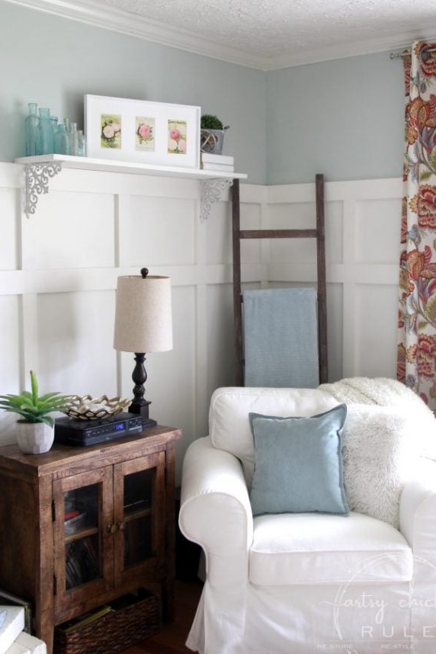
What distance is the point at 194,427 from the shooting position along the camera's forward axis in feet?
13.0

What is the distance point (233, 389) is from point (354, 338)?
2.73 feet

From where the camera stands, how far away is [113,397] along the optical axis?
354cm

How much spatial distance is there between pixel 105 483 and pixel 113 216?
1186mm

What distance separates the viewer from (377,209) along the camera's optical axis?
3.86 m

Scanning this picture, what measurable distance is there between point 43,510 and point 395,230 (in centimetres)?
209

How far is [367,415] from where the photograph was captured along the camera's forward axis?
3.21m

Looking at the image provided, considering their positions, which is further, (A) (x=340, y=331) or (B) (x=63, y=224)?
(A) (x=340, y=331)

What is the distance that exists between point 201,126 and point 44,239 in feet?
3.18

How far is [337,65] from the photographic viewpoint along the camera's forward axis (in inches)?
155

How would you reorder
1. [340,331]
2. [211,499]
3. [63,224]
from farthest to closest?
[340,331] > [63,224] > [211,499]

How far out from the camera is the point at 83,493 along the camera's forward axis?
9.48 ft

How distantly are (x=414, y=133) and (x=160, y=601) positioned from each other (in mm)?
2297

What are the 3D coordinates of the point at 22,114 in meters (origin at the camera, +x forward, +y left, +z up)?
(3.12, 0.76, 0.82)

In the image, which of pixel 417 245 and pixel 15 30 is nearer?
pixel 15 30

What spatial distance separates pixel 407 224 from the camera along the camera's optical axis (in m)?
3.67

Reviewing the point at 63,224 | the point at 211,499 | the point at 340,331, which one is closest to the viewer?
the point at 211,499

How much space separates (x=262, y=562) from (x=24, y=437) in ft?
3.05

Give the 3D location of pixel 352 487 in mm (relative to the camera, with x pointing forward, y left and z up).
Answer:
(3131, -523, -623)

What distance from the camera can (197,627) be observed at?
9.54 feet

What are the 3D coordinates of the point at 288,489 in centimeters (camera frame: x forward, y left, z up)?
(306, -27, -62)

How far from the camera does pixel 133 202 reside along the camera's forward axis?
141 inches
